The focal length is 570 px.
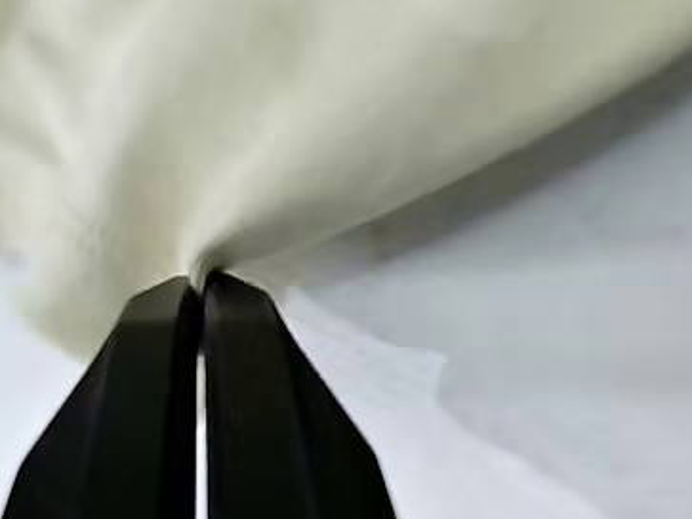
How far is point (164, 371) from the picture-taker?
0.218 ft

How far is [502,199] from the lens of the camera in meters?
0.09

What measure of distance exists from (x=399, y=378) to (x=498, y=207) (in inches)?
1.40

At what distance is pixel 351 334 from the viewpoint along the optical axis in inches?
4.27

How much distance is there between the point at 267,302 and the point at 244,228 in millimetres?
22

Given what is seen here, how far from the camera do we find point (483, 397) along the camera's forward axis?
10.8 centimetres

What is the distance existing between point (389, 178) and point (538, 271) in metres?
0.03

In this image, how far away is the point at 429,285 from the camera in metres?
0.10

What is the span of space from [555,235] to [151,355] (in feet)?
0.20

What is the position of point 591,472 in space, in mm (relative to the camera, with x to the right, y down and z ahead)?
(41, 36, 106)

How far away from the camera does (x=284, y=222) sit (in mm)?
96

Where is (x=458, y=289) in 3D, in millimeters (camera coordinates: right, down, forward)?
(18, 5, 100)

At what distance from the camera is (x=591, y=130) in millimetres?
88

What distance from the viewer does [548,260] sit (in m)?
0.09

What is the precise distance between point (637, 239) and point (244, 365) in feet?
0.19

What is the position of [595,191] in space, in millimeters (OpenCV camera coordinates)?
(34, -9, 89)

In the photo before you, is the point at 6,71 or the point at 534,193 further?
the point at 6,71

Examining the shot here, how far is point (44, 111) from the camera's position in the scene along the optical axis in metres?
0.12

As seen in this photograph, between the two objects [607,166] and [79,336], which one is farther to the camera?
[79,336]

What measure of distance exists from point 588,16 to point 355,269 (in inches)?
1.92
